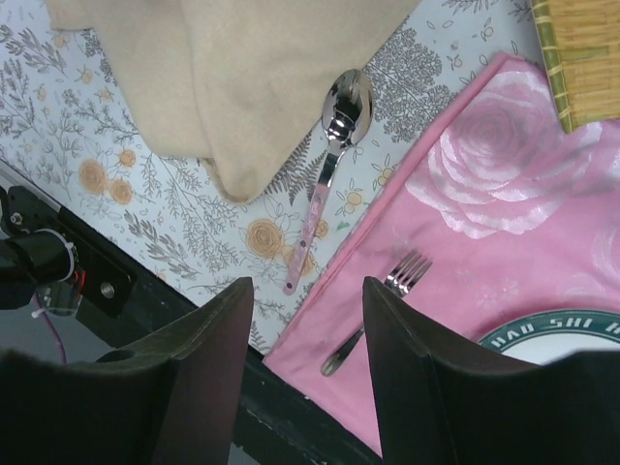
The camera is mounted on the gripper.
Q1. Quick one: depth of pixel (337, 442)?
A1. 40.9cm.

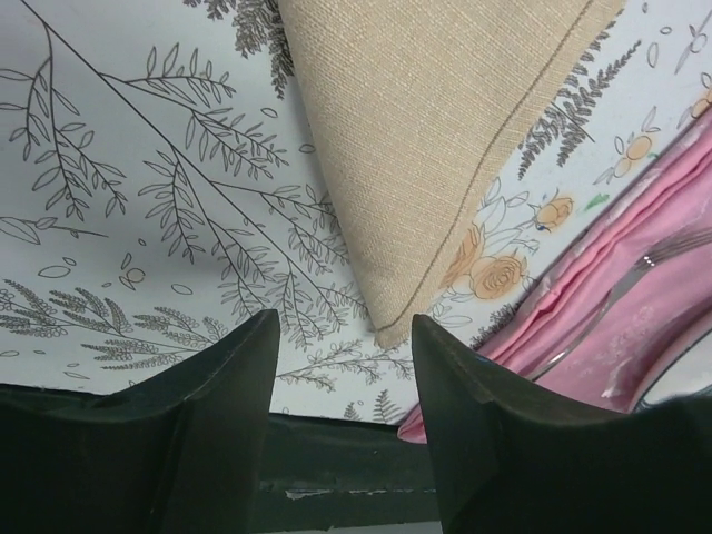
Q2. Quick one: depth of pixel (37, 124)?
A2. 11.3cm.

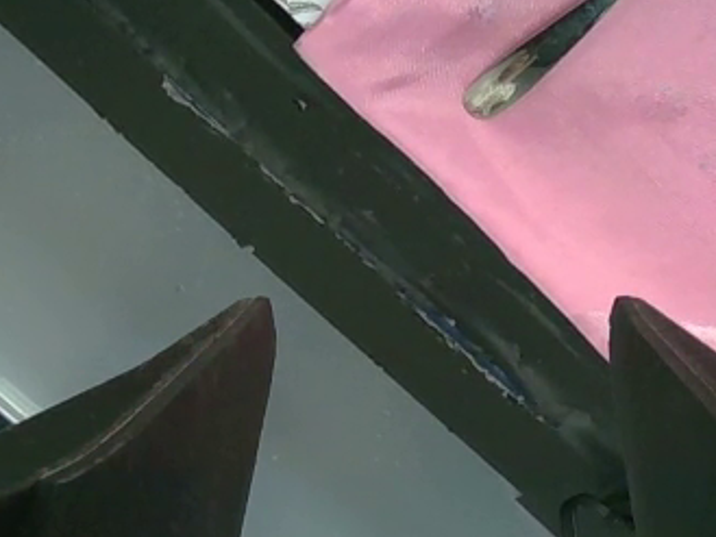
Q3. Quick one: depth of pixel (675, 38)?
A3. 22.4cm.

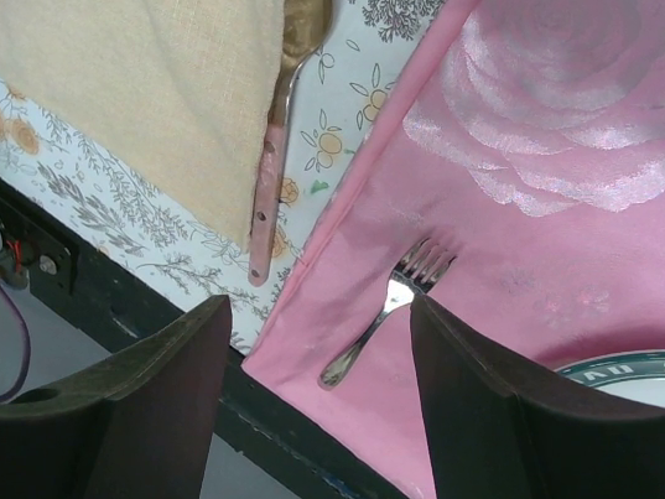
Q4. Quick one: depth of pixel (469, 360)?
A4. 9.3cm.

